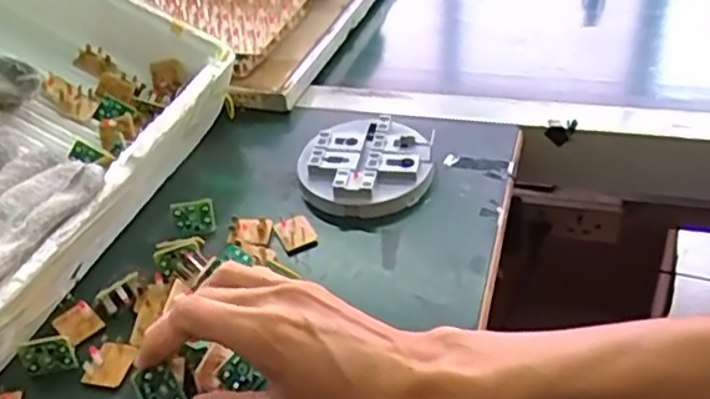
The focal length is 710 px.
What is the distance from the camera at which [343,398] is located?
0.332m

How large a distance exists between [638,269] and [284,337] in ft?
2.186

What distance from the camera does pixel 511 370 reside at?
341mm

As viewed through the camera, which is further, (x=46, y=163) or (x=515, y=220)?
(x=515, y=220)

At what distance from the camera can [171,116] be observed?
51.9 centimetres

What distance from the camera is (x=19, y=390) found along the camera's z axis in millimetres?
422

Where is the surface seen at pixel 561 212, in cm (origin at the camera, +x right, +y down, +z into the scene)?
(24.5, 1.6, 84.0)

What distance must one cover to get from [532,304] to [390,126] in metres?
0.443

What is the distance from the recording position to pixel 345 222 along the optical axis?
51.3cm

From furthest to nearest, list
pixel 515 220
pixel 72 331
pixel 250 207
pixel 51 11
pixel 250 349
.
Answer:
pixel 515 220
pixel 51 11
pixel 250 207
pixel 72 331
pixel 250 349

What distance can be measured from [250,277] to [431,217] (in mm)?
181

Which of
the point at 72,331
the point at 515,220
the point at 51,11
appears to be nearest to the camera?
the point at 72,331

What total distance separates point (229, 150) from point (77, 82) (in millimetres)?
134

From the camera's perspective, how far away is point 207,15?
26.56 inches

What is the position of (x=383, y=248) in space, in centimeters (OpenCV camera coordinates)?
(2.0, 3.5, 49.8)

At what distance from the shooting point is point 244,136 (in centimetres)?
61.5

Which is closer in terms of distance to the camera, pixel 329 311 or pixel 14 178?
pixel 329 311

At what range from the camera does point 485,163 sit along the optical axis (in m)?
0.549

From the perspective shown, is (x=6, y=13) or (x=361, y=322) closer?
(x=361, y=322)

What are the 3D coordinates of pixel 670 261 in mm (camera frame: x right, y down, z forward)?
(388, 76, 869)

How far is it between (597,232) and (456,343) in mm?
552

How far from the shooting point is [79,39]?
609mm

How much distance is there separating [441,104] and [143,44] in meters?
0.262
